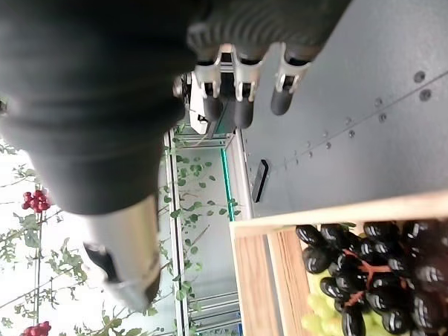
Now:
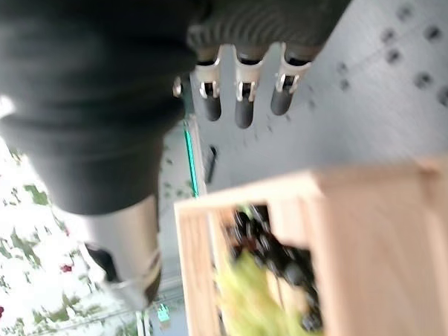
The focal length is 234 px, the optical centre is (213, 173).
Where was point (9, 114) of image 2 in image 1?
on the gripper
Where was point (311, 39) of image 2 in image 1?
on the gripper
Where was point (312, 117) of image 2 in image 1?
[441, 83]
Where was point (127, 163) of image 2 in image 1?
on the gripper
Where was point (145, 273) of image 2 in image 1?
on the gripper
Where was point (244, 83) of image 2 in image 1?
on the gripper
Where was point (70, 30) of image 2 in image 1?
on the gripper
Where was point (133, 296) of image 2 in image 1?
on the gripper
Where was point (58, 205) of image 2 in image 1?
on the gripper
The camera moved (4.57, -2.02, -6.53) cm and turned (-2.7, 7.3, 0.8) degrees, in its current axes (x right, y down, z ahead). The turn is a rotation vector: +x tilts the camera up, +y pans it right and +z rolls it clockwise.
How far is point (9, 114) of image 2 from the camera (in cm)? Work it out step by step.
In image 1: it moves with the camera, so can't triangulate
Depth ≈ 5.2 cm
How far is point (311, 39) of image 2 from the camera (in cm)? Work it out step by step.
In image 1: it moves with the camera, so can't triangulate
Depth ≈ 8.0 cm
